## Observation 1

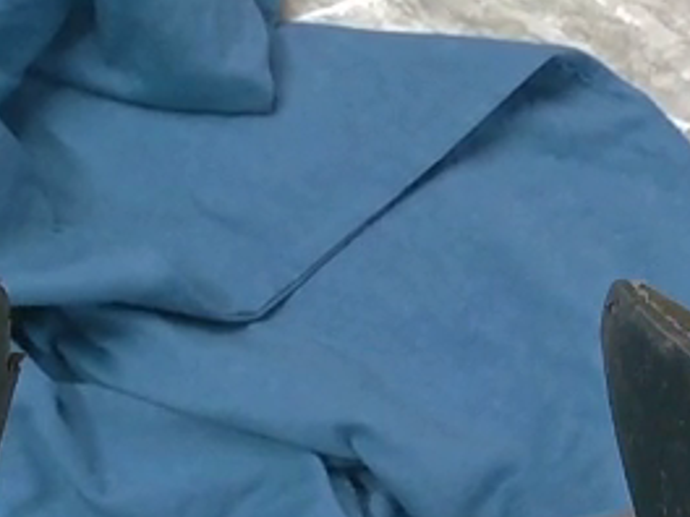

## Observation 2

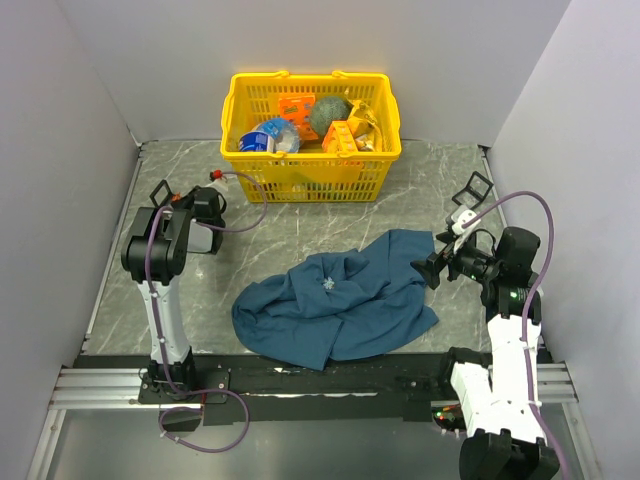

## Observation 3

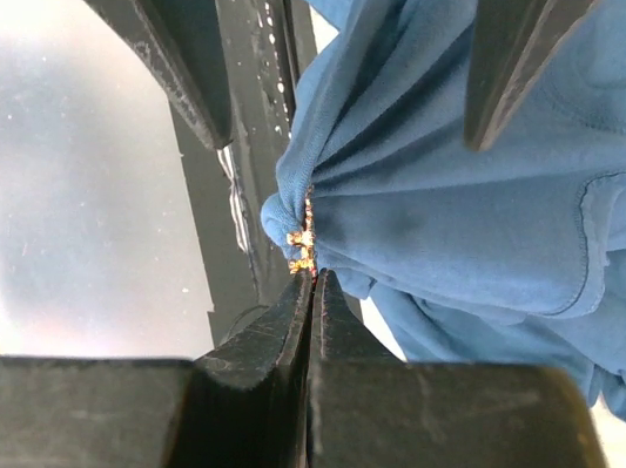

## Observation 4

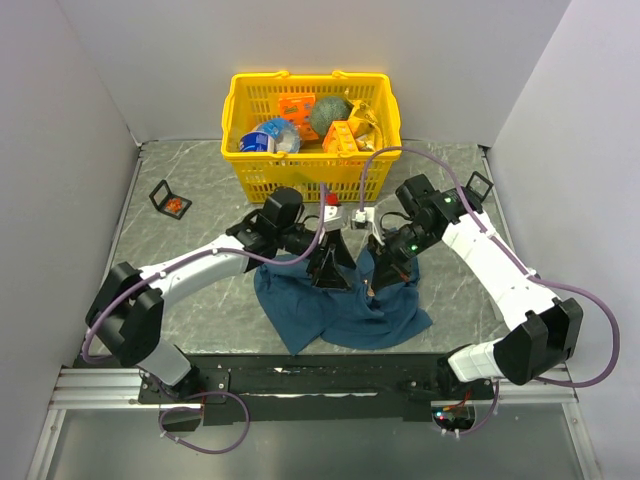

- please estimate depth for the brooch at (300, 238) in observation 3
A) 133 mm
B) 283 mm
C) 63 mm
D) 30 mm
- A) 133 mm
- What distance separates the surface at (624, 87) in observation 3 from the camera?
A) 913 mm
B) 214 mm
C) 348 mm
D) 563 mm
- B) 214 mm
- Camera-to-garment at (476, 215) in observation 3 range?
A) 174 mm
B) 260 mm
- A) 174 mm
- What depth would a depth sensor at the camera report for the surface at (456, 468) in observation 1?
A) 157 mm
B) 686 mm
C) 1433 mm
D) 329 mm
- D) 329 mm
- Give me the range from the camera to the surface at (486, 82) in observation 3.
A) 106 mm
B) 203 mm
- A) 106 mm
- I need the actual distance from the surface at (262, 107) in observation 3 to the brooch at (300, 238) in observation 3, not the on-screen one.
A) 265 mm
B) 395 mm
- A) 265 mm
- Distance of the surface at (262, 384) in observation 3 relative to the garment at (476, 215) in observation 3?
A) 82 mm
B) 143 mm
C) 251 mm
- B) 143 mm
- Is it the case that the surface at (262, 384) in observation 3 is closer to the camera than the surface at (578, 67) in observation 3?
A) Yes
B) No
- A) Yes
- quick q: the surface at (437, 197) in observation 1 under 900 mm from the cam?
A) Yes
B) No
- A) Yes
